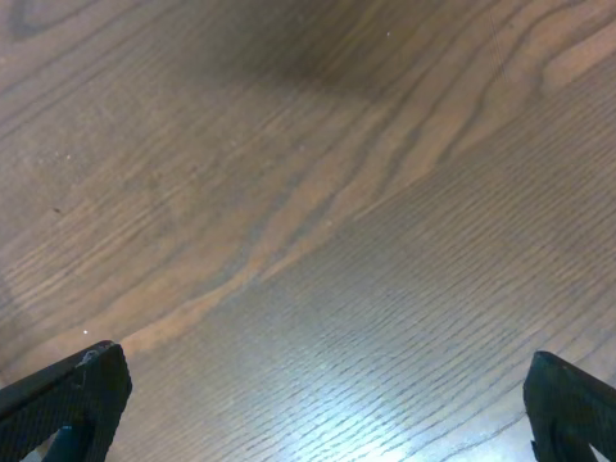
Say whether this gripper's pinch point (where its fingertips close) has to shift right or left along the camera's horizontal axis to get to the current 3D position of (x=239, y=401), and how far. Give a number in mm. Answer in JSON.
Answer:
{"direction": "left", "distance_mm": 51}

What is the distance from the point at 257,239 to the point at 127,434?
172 millimetres

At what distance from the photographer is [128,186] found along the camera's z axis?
307 millimetres

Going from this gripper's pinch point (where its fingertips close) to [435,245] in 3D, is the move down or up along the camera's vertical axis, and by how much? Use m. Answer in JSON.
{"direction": "up", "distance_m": 0.025}

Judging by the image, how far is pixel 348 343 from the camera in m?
0.282

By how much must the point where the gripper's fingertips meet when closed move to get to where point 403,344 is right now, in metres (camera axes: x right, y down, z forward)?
(0.061, 0.042, 0.182)

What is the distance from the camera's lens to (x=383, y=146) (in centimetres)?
28.0

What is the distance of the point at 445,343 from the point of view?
0.273 m

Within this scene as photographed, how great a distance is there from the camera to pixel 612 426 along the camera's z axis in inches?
2.58

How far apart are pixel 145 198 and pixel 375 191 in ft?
0.541

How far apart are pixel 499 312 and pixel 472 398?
59 millimetres

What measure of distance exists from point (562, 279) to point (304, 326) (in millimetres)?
172

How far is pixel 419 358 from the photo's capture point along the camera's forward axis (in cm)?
27.5

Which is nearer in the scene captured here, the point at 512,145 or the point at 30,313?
the point at 512,145

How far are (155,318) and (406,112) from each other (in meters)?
0.228

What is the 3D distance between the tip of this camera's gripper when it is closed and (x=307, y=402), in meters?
0.209

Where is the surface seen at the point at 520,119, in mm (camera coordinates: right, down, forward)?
(139, -73, 267)

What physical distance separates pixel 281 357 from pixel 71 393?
0.220 metres

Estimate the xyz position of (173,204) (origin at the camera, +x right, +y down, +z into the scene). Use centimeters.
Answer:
(-9.6, -1.9, 30.2)

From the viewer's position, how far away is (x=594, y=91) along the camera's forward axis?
26.0 cm

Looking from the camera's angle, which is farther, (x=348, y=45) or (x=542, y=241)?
(x=348, y=45)

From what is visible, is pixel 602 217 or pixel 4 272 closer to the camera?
pixel 602 217

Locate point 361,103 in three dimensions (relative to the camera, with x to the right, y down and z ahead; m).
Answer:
(0.037, -0.087, 0.282)

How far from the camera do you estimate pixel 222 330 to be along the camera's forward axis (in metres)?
0.296

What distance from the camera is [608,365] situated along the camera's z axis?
0.257 m
